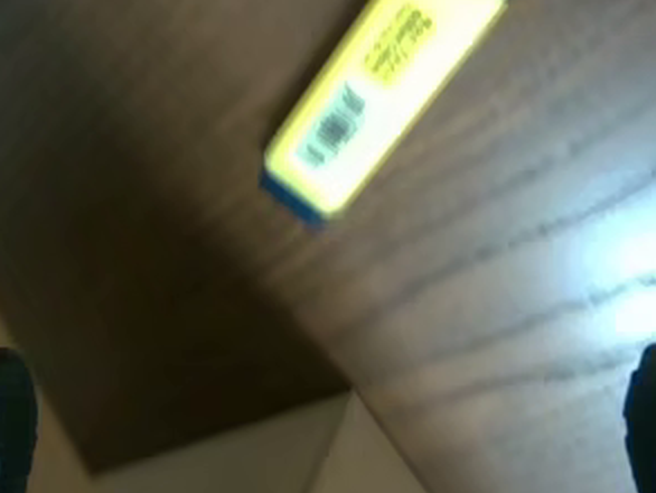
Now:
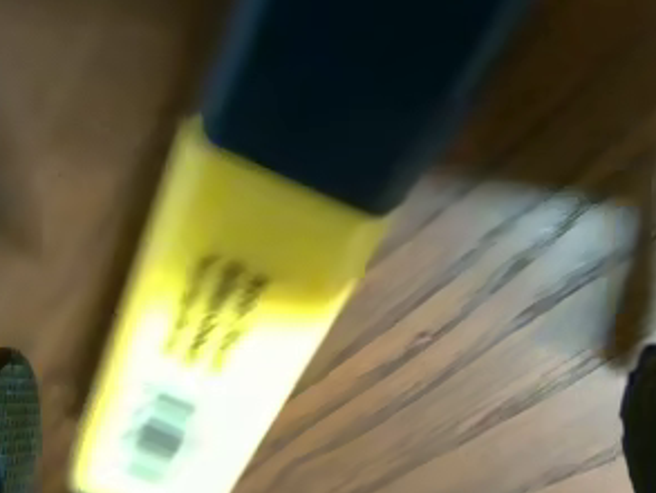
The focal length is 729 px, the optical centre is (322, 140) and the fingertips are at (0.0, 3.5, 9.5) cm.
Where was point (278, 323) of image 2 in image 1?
[429, 53]
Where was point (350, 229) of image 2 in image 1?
out of view
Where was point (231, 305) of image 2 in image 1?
[407, 37]
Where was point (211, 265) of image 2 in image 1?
[404, 11]
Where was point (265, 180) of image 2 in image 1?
out of view
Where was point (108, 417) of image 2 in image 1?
[312, 108]
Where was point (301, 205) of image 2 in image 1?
out of view
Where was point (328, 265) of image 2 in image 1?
[466, 19]
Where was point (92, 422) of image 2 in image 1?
[301, 111]
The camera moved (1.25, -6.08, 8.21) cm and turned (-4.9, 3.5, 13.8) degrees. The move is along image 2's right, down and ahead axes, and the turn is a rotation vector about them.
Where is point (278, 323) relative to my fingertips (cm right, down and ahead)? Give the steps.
Match in image 1: (429, 53)
Lens distortion: small
With the camera's turn undone = (429, 53) rotated by (4.9, -3.5, -13.8) degrees = (354, -28)
Parallax in y = -28 - 323 = -351 px
Pixels from centre = -28 - 140 = -168 px
Depth = (focal length * move down - pixels from centre * move ahead) / parallax = (729 * (-6.08) - (-168) * 8.21) / (-351) = (-4432.32 - (-1379.28)) / (-351) = -3053.04 / (-351) = 8.7 cm
Right of the camera = (x - centre x) * depth / focal length = (278 - 322) * 8.7 / 729 = -0.5 cm
Down from the camera = (y - centre y) * depth / focal length = (323 - 140) * 8.7 / 729 = 2.2 cm
From the fingertips = (right, down, depth) - fingertips = (-0.5, 2.2, 8.7) - (0.0, 3.5, 9.5) = (-0.5, -1.3, -0.8) cm
If I closed now, would that point be between the fingertips? maybe
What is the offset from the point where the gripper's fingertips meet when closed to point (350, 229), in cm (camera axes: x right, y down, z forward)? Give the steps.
Match in image 1: out of view, so can't triangulate
Depth by eye ~ 7.7 cm
Right of the camera = (x - centre x) * depth / focal length = (350 - 322) * 7.7 / 729 = 0.3 cm
Down from the camera = (y - centre y) * depth / focal length = (229 - 140) * 7.7 / 729 = 0.9 cm
From the fingertips = (right, down, depth) - fingertips = (0.3, 0.9, 7.7) - (0.0, 3.5, 9.5) = (0.3, -2.6, -1.8) cm
If I closed now, would that point be between the fingertips? no
